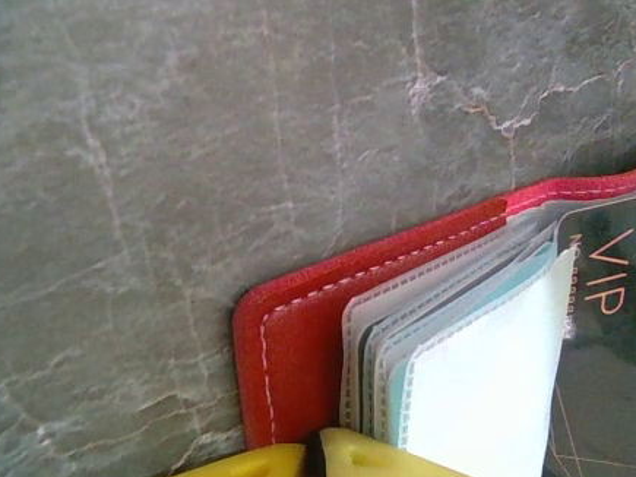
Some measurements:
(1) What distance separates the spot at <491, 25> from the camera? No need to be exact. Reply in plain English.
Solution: The spot at <491, 25> sits about 0.10m away.
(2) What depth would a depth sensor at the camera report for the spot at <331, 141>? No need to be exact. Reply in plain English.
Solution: 0.08m, roughly.
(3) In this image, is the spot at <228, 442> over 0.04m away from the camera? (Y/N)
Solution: Y
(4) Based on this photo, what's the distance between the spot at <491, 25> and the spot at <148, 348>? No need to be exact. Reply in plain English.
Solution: Around 0.07m.
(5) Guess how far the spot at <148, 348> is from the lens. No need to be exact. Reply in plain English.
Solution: Close to 0.07m.
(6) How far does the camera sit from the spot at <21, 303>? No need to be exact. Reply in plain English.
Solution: It's about 0.06m away.
